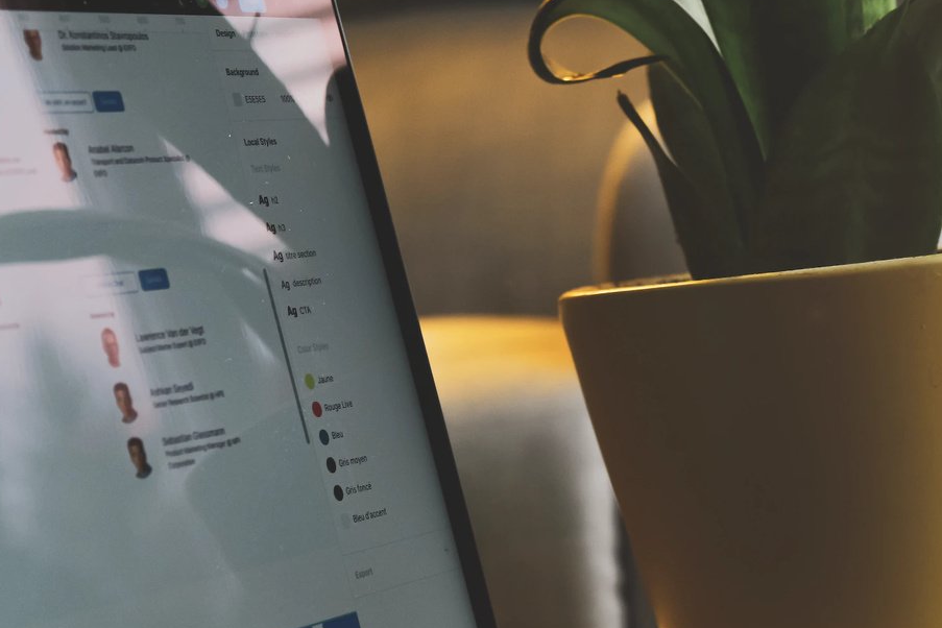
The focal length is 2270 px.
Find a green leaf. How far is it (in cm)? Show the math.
Location: (858, 165)
Opposite edges: (806, 266), (911, 52)
Span in the image = √((911 - 806)² + (266 - 52)²) = 238 px
Real span ≈ 6.3 cm
Distance = focal length × real span / span in the image = 2270 × 6.3 / 238 = 60.1 cm
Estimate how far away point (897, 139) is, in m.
0.600
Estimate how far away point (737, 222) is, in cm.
63.0
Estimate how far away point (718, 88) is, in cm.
62.0
